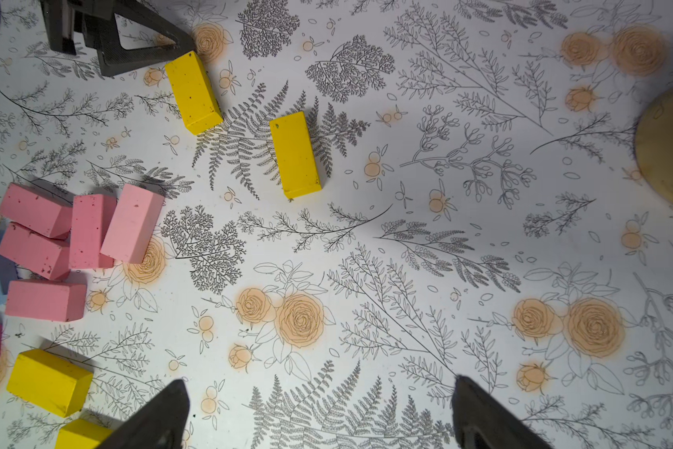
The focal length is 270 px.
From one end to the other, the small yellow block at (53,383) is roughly 65 mm.
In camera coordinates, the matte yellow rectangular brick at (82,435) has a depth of 215 mm.
